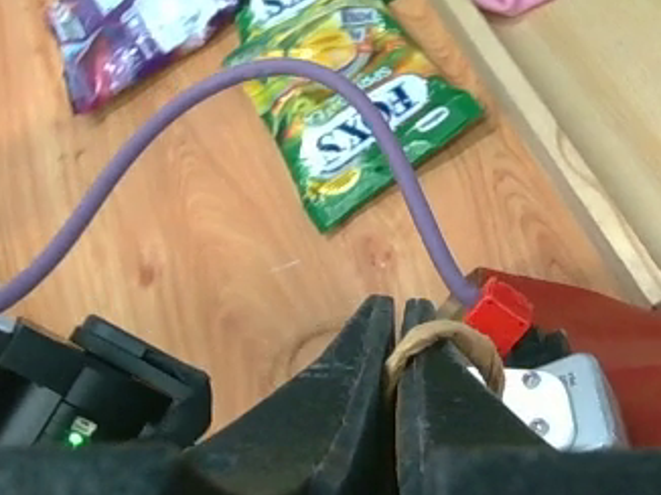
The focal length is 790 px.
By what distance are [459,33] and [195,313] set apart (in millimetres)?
268

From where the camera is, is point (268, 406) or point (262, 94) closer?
point (268, 406)

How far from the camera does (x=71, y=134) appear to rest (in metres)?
0.66

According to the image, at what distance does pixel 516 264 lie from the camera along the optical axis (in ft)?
1.65

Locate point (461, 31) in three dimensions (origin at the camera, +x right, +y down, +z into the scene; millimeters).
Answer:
(91, -149, 533)

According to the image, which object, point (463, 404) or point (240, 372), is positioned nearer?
point (463, 404)

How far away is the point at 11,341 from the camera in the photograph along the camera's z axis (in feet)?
0.91

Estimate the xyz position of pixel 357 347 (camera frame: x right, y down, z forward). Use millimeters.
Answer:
(4, 14, 115)

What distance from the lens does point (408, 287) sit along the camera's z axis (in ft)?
1.71

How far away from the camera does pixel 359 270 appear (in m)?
0.54

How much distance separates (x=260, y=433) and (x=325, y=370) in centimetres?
2.1

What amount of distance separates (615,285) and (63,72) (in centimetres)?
46.8

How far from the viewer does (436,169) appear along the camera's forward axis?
54.5 cm

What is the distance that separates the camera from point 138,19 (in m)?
0.65

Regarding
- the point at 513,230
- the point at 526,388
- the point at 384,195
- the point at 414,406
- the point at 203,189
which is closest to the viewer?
the point at 414,406

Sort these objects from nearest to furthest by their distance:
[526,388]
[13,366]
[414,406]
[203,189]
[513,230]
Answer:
1. [414,406]
2. [526,388]
3. [13,366]
4. [513,230]
5. [203,189]

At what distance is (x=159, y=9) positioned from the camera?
64.3 centimetres

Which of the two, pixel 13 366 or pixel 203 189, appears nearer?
pixel 13 366

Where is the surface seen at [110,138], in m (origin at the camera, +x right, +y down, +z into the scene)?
(-0.171, -0.086, 0.644)

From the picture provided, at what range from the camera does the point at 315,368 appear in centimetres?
10.8

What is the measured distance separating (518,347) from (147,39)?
47.4 cm

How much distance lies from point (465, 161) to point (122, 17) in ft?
1.02

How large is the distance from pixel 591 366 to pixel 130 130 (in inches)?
19.04
